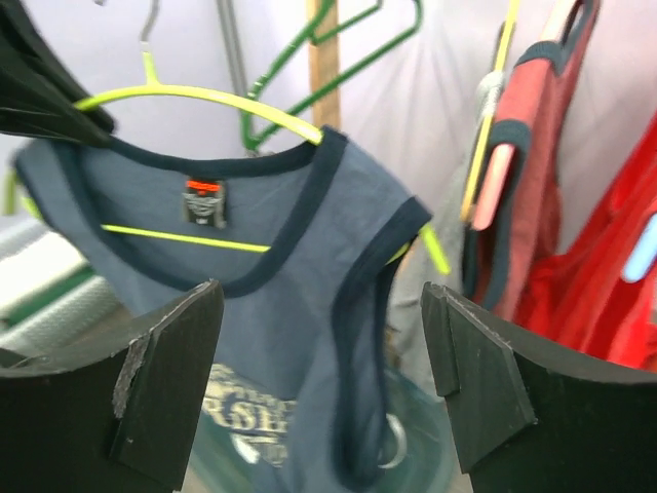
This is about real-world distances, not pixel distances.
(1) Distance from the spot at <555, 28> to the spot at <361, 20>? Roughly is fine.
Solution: Roughly 52 cm in a straight line.
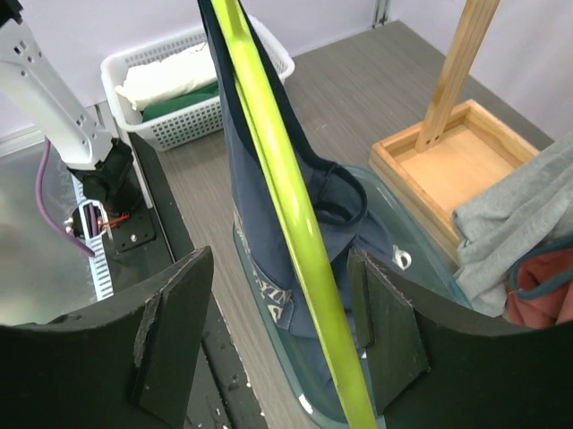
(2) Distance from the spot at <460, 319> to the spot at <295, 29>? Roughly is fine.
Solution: Roughly 95 cm in a straight line.
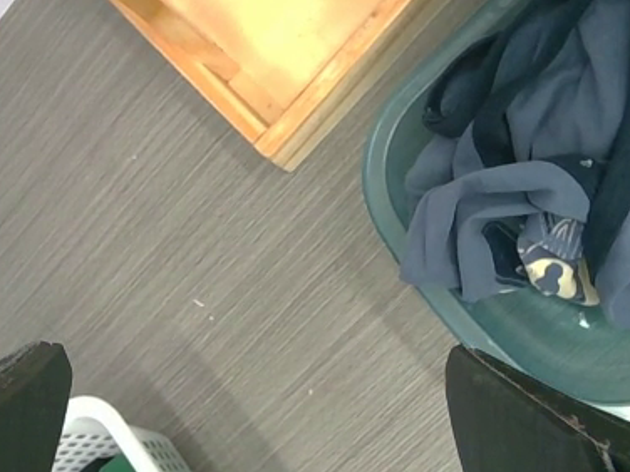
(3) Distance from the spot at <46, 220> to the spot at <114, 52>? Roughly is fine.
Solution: Roughly 17 cm in a straight line.
